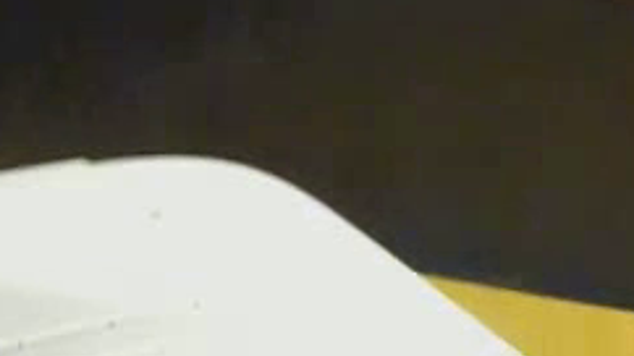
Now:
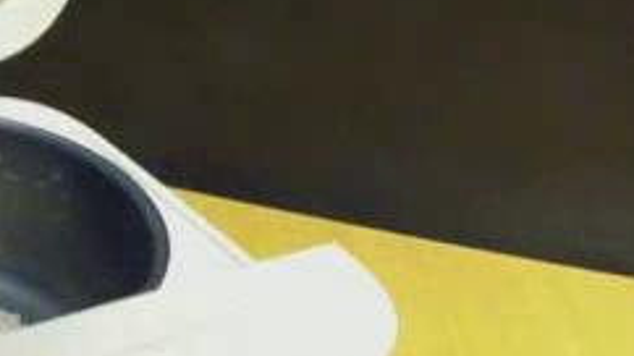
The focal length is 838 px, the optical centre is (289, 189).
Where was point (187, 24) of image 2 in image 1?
[434, 92]
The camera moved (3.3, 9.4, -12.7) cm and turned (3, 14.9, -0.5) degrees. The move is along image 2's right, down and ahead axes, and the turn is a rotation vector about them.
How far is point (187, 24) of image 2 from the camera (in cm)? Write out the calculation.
Match in image 1: (434, 92)
Lens distortion: too large to triangulate
Estimated depth ≈ 56.1 cm
